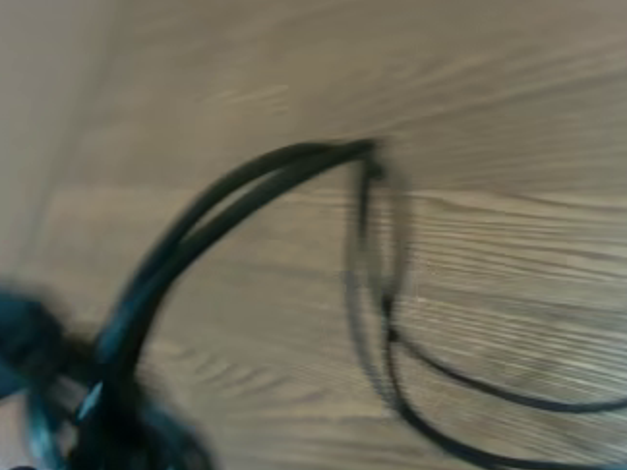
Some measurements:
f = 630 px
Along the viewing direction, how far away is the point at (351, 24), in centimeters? I'd say 62.7 centimeters.
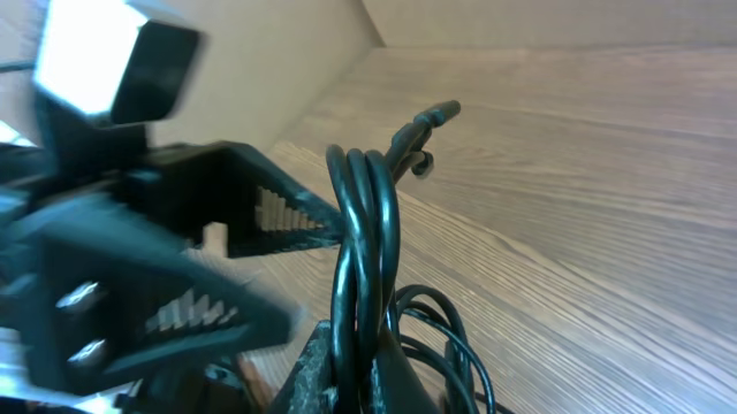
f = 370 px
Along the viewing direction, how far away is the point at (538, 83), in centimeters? I'd say 61.7 centimeters.
